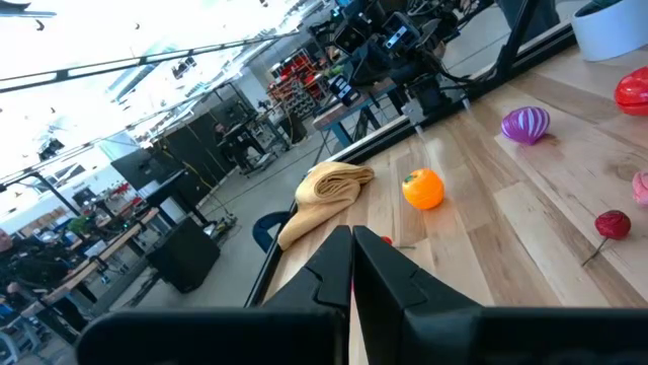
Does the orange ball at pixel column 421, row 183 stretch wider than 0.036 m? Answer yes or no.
Yes
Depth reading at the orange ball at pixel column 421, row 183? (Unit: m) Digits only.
0.423
